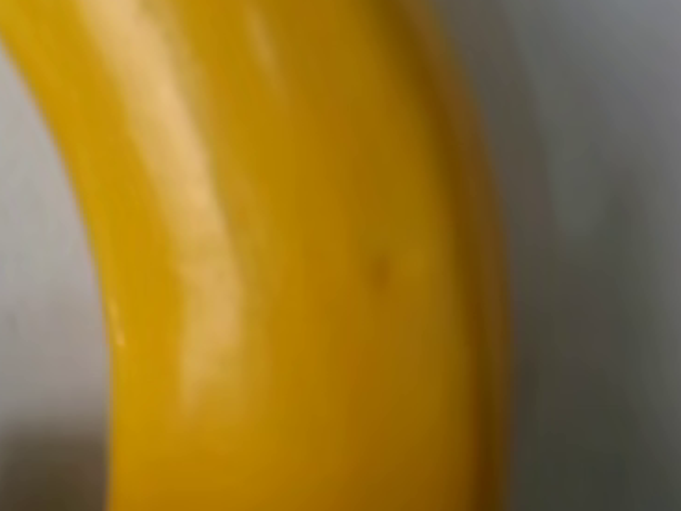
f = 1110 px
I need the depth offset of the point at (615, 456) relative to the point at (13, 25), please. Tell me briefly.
1.4 inches, approximately.
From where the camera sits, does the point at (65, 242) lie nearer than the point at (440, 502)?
nope
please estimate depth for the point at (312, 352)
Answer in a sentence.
The point at (312, 352) sits about 3.5 inches away.
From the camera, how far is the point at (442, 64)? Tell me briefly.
Somewhere near 3.7 inches.
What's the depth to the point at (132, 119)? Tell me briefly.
Approximately 3.5 inches.
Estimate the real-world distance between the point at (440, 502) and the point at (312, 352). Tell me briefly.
About 0.7 inches, straight-line.
